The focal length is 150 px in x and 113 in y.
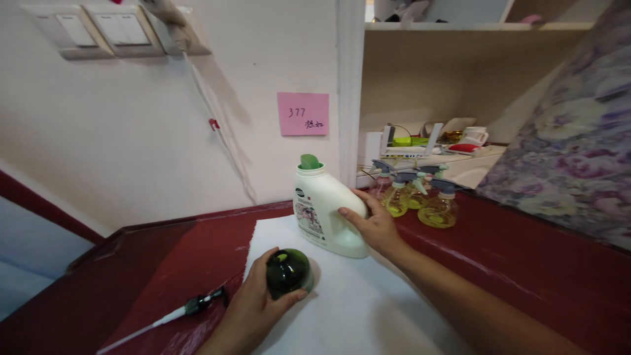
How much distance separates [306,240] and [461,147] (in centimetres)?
88.5

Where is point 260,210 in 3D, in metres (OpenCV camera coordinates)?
(-0.181, 0.158, 0.560)

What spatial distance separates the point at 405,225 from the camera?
432 mm

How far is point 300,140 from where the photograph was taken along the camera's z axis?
1.548 ft

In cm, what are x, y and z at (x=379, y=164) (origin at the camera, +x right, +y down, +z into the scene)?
(22.0, -5.4, 49.0)

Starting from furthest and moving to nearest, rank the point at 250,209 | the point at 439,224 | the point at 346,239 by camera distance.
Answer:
the point at 250,209, the point at 439,224, the point at 346,239

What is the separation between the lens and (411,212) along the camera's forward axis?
1.506 feet

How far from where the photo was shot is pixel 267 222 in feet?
1.614

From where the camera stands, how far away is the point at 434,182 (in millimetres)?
376

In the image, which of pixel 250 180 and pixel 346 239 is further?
pixel 250 180

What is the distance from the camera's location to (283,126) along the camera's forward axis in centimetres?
43.5

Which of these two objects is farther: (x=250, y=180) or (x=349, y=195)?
(x=250, y=180)

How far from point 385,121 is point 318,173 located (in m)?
0.869

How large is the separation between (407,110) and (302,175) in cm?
98.1

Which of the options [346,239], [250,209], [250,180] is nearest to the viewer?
[346,239]

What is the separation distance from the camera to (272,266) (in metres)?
0.259

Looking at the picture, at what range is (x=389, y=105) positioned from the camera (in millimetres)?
895

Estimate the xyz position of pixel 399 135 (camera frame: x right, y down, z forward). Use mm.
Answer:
(477, -291, 829)

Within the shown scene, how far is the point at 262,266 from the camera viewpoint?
0.839 feet

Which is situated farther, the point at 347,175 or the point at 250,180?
the point at 347,175

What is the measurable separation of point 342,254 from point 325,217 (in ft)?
0.439

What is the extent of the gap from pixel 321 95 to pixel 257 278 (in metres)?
0.536

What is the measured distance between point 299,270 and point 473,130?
1.042 metres
